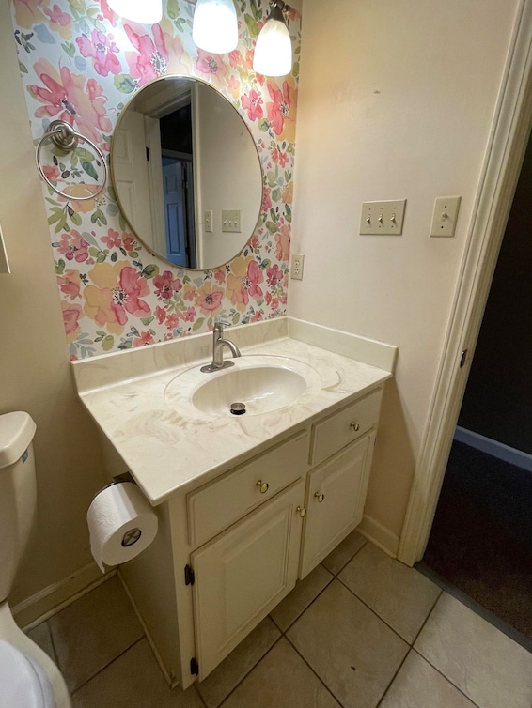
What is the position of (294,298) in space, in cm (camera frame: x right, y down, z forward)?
(12, -25, 141)

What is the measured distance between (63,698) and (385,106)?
1.67m

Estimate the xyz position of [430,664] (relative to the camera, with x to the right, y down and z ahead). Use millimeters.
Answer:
(487, 924, 1035)

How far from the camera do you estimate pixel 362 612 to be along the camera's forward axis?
1162 mm

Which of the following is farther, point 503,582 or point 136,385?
point 503,582

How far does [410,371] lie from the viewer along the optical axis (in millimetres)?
1133

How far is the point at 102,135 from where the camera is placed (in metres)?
0.82

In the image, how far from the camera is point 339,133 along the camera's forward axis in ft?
3.64

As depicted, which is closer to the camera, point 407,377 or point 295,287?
point 407,377

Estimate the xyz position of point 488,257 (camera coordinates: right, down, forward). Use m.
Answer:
(0.62, -0.27, 0.93)

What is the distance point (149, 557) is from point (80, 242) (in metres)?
0.85

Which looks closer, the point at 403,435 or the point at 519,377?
the point at 403,435

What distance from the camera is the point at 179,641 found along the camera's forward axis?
80cm

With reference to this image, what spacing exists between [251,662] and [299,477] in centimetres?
59

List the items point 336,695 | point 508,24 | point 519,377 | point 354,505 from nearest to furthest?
point 508,24 → point 336,695 → point 354,505 → point 519,377

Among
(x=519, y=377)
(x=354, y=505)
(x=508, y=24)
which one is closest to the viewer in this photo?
(x=508, y=24)

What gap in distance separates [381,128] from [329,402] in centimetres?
87

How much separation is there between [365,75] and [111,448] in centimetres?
135

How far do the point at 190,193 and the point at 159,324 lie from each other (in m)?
0.44

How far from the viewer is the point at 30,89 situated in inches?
27.5

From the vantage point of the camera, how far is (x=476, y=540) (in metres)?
1.46

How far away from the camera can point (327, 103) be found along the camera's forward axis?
1113mm

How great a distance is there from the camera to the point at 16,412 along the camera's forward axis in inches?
33.5
